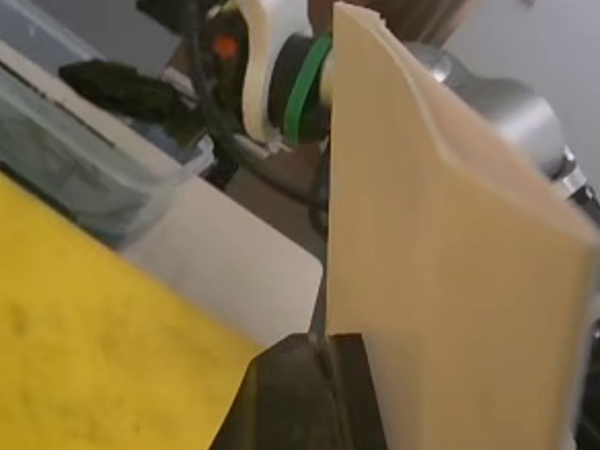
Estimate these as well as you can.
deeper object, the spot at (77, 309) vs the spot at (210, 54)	The spot at (210, 54).
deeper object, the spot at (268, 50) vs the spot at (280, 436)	The spot at (268, 50).
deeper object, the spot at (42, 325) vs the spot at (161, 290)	The spot at (161, 290).
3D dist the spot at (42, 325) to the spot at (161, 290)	9.4 centimetres.
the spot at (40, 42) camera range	49.4 centimetres.
